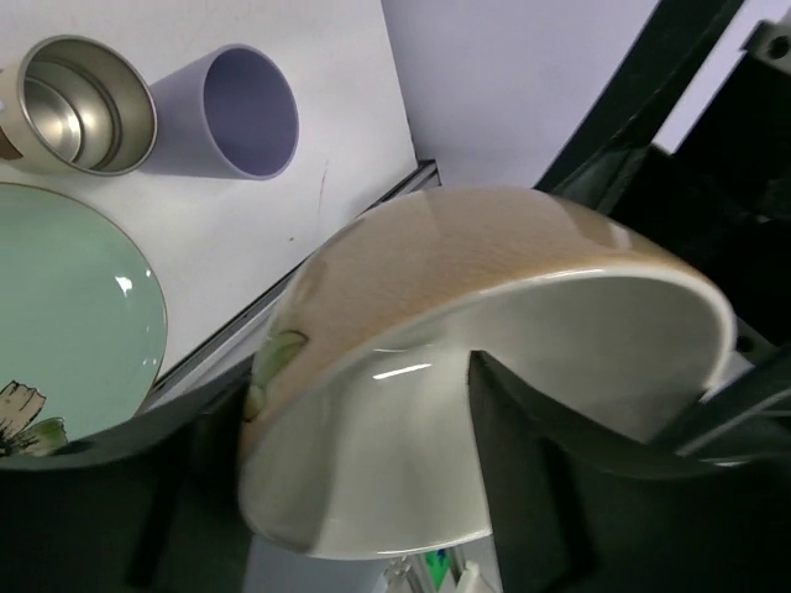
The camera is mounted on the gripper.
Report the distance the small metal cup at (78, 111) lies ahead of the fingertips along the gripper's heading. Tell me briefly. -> 23.7 cm forward.
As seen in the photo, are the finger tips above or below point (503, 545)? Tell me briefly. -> In the photo, the finger tips are above point (503, 545).
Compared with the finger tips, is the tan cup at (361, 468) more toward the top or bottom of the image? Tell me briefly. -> The tan cup at (361, 468) is closer to the bottom edge than the finger tips.
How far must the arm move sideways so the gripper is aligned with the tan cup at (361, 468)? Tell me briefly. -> Looks like 0.4 cm to the left.
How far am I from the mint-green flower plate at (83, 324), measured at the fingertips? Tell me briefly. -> Approximately 29.9 cm.
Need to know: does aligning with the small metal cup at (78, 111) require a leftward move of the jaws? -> yes
